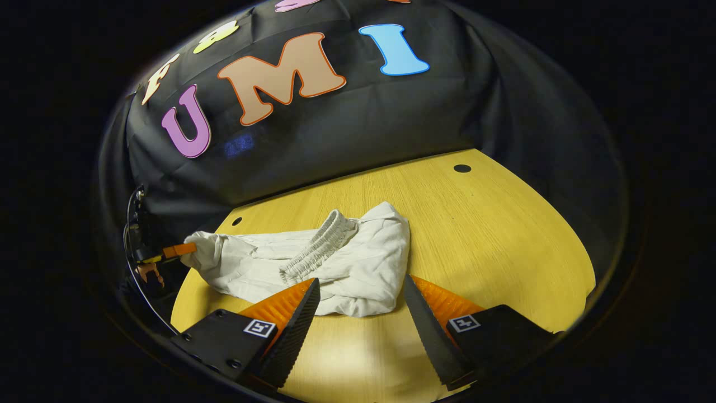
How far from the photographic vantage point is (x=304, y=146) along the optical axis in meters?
0.54

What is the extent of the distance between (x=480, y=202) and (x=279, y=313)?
42.1 cm

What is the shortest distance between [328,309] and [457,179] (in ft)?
1.51

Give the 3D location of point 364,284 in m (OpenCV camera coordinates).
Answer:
(0.007, 0.109, 0.204)

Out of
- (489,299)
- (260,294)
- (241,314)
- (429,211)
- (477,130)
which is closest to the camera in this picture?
(241,314)

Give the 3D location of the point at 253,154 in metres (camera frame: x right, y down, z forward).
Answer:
(-0.369, -0.207, 0.531)

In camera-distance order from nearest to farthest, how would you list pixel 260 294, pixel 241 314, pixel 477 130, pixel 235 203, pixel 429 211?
pixel 241 314 < pixel 260 294 < pixel 429 211 < pixel 477 130 < pixel 235 203

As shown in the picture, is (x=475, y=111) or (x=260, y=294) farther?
(x=475, y=111)

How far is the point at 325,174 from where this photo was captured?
0.62 meters

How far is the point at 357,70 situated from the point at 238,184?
2.015ft

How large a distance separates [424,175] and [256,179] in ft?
1.94

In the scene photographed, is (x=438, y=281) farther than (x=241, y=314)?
Yes

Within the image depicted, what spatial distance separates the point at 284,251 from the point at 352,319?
24.7cm

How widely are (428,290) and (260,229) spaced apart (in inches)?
21.80

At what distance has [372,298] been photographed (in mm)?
190

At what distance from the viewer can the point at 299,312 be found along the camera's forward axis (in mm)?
90

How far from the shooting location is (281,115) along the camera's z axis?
460 mm

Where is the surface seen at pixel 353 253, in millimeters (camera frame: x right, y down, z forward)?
(-8, 79, 253)

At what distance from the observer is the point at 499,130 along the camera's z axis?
472 millimetres

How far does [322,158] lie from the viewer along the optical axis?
22.72 inches

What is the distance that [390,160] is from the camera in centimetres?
59.9

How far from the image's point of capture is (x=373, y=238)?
27.6 cm

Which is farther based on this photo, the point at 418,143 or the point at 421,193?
the point at 418,143
